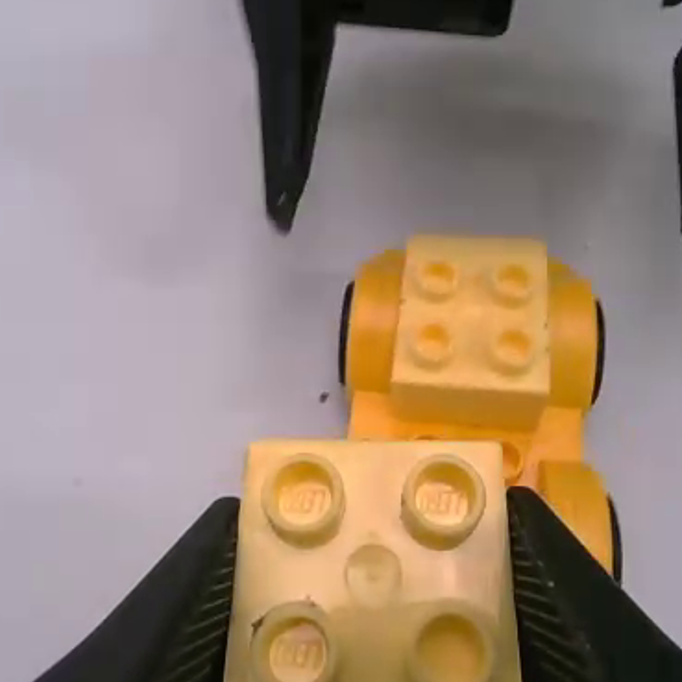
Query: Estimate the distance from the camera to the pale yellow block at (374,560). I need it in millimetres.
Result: About 82 millimeters
